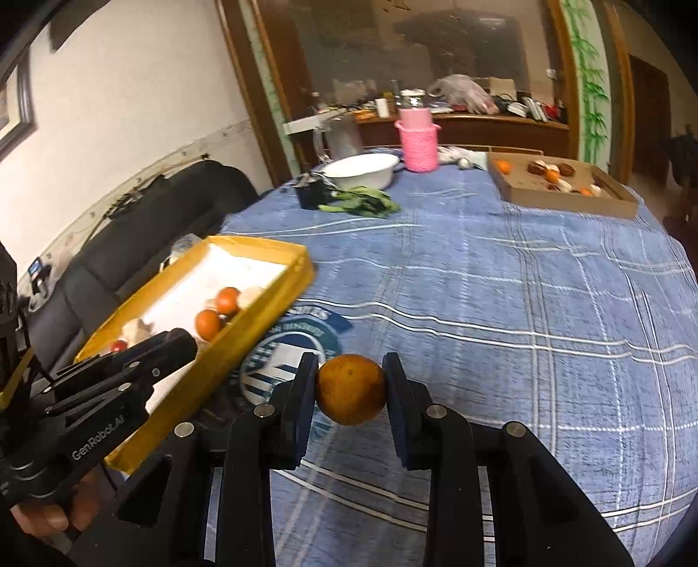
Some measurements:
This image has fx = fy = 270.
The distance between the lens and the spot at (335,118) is 0.52 metres.
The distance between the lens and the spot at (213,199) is 1.11 metres.
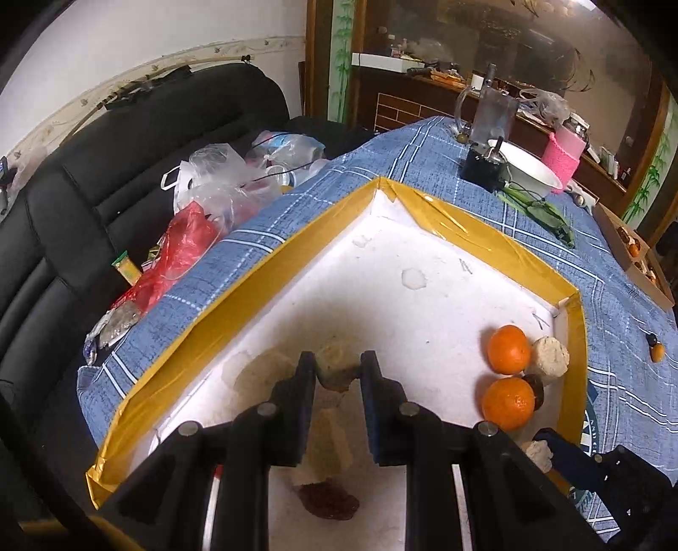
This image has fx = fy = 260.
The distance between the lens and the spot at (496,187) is 0.30 metres.
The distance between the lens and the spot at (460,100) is 0.37 metres.
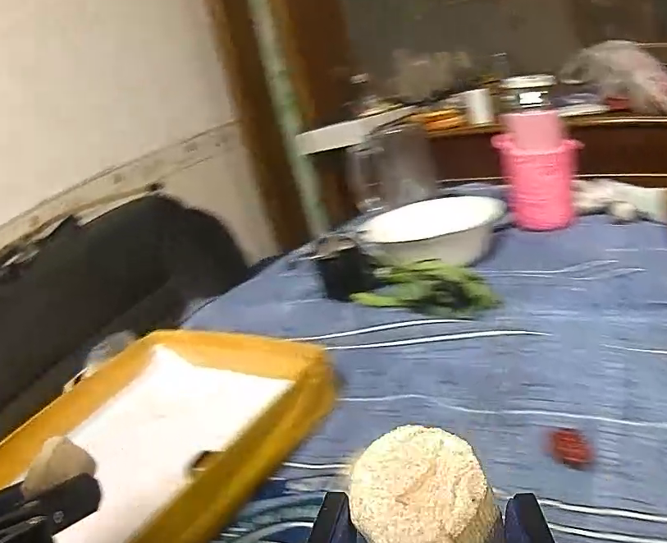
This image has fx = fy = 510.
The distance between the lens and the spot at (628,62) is 0.82 metres.
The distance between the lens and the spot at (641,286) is 0.38 metres.
